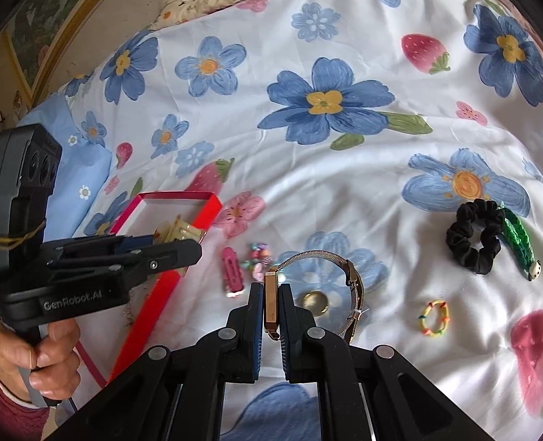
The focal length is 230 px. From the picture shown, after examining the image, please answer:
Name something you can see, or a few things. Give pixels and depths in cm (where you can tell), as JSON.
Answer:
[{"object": "pink hair clip", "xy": [232, 271], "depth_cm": 23.2}, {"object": "gold ring", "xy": [315, 302]}, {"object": "black scrunchie", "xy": [475, 241]}, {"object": "wristwatch", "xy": [270, 298], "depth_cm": 11.1}, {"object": "bead ring", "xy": [434, 319]}]

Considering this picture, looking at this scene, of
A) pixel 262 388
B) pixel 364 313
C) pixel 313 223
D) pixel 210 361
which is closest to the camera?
pixel 210 361

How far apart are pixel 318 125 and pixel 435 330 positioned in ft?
1.20

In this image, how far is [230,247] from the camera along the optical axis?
0.815 feet

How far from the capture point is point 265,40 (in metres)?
0.40

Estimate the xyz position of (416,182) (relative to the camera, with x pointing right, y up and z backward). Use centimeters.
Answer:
(16.7, 4.5, -22.0)

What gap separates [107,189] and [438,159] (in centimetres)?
85.3

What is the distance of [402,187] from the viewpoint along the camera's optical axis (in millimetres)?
222

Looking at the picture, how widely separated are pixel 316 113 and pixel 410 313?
392mm

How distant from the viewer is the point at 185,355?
0.07 metres

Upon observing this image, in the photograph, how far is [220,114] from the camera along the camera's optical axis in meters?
0.51

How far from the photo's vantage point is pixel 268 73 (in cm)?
43.9

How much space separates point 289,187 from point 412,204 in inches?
6.08

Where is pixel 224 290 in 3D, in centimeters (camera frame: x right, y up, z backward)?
(-4.9, -7.2, -22.2)

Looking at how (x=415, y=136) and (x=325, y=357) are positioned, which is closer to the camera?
(x=325, y=357)

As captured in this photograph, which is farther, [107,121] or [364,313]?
[107,121]

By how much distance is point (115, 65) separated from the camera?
0.44 metres

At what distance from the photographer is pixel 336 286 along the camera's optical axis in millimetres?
187
